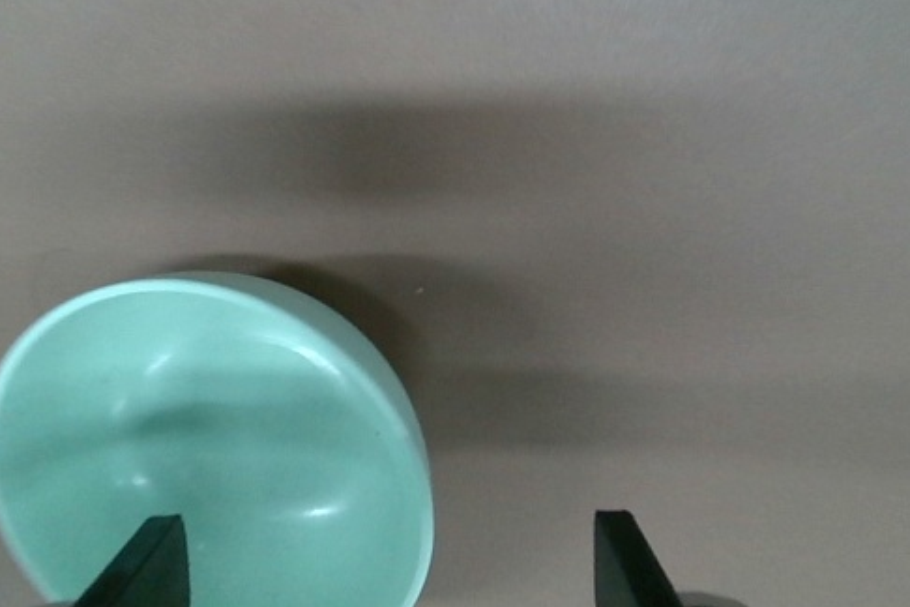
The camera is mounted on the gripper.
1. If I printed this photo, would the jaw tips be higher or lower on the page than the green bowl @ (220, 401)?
Lower
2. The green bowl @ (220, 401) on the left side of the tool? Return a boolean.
True
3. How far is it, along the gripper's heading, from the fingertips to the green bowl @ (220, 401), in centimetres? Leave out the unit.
9.3
